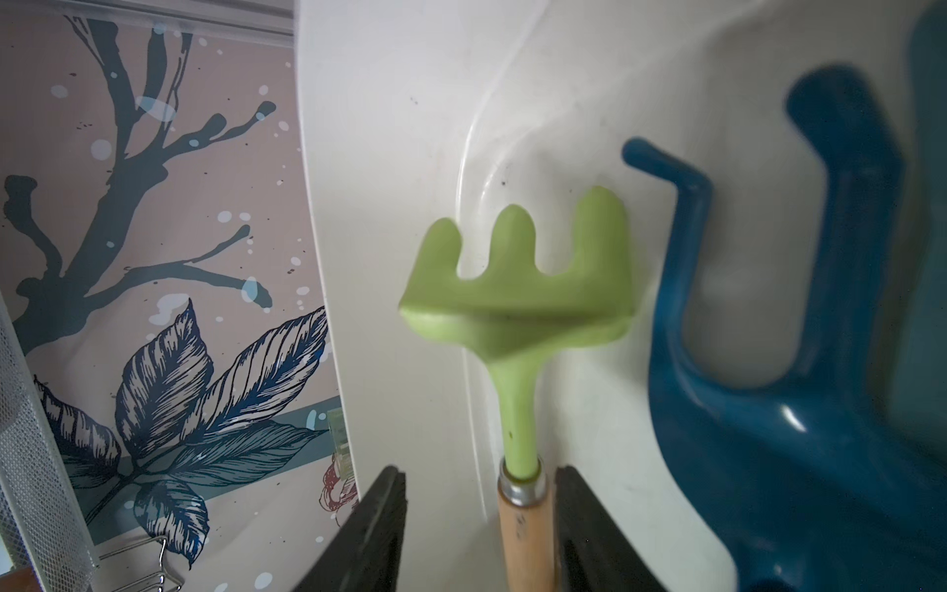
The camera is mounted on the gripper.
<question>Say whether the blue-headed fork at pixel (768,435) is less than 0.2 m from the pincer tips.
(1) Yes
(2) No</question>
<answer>(1)</answer>
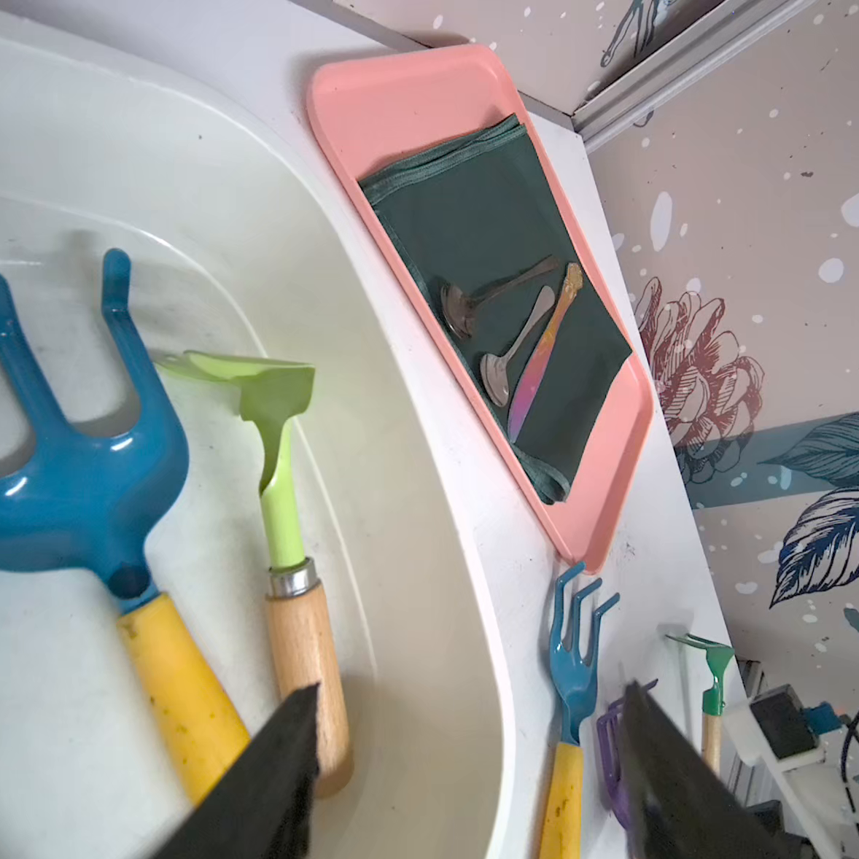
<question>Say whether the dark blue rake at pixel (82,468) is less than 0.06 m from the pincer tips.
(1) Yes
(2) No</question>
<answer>(2)</answer>
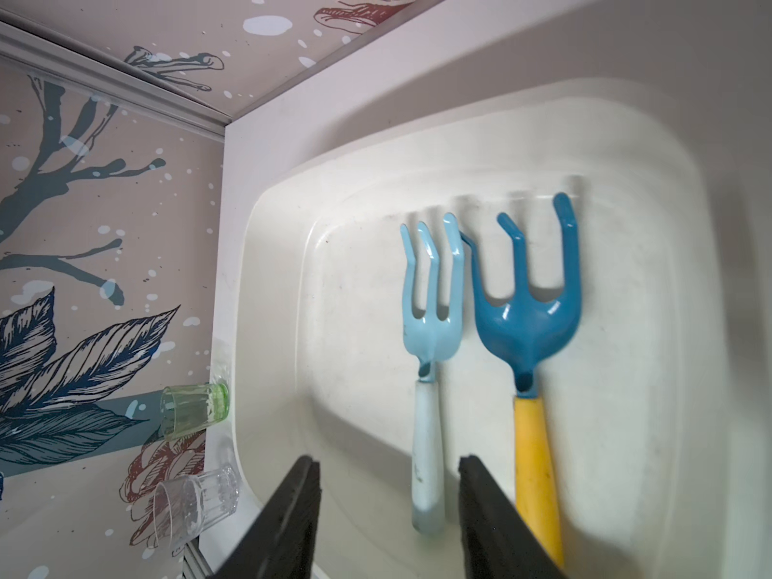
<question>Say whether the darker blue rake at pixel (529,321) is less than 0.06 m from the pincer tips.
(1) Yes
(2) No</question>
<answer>(2)</answer>
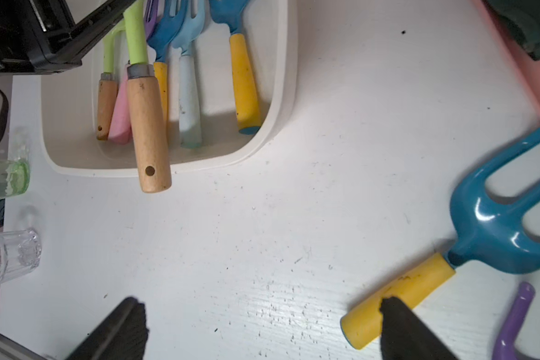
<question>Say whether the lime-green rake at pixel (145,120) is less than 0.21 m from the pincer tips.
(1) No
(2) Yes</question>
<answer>(2)</answer>
